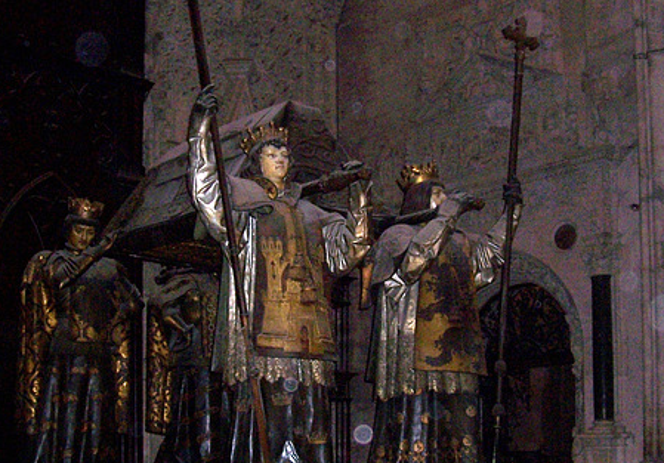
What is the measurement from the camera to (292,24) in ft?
43.0

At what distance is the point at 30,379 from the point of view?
6834 millimetres

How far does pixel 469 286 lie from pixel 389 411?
2.89ft

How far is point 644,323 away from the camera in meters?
9.56

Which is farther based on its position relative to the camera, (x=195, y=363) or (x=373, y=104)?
(x=373, y=104)

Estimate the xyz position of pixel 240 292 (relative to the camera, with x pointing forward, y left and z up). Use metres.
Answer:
(5.11, 0.44, -0.29)

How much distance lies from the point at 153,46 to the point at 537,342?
5102 mm

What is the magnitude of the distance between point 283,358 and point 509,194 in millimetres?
1893

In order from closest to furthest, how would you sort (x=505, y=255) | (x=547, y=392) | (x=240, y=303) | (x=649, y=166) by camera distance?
(x=240, y=303) < (x=505, y=255) < (x=649, y=166) < (x=547, y=392)

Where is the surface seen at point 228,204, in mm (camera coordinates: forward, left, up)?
(5161, 496, 128)

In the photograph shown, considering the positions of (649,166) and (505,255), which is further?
(649,166)

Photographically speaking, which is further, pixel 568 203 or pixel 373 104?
pixel 373 104

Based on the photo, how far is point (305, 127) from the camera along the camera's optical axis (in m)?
6.74

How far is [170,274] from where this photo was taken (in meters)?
7.63

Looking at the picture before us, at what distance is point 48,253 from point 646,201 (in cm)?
545

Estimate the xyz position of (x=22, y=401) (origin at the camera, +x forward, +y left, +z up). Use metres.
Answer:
(6.79, 1.97, -1.08)

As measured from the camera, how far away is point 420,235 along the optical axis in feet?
20.1

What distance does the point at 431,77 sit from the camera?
40.0 ft

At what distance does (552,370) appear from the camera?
38.6ft

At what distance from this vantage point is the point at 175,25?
38.7 feet

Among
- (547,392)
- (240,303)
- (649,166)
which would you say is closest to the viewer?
(240,303)

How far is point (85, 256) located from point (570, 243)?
17.3 ft

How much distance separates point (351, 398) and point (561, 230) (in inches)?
121
